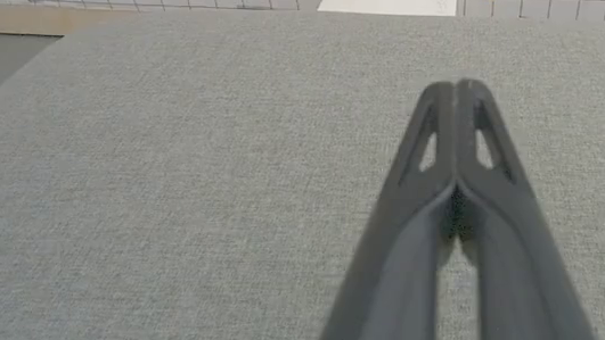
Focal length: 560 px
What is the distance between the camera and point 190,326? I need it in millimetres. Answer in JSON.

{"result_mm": 248}

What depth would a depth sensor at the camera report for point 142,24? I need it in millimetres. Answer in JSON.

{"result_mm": 474}

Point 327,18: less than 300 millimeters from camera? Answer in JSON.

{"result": false}

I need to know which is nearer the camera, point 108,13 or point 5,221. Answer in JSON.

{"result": "point 5,221"}

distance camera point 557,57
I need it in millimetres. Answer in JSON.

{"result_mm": 345}

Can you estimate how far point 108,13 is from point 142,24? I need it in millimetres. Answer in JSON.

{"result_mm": 678}

